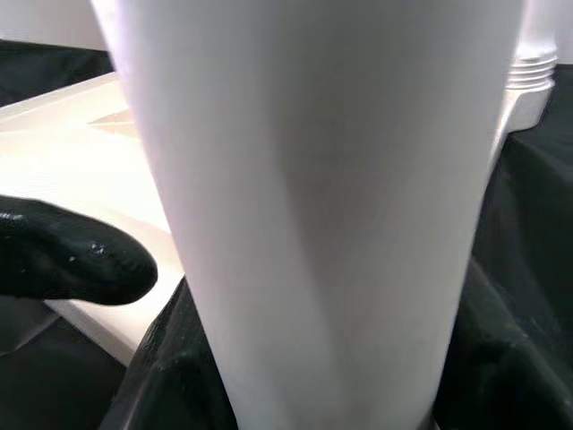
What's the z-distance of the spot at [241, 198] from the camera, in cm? 5.0 cm.
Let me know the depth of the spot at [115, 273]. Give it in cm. 9.2 cm.
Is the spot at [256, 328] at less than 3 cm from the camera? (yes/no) No.
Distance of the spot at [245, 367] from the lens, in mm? 56 mm.
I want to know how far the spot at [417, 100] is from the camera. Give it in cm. 4.4 cm.
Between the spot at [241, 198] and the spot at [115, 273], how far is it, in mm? 59 mm.
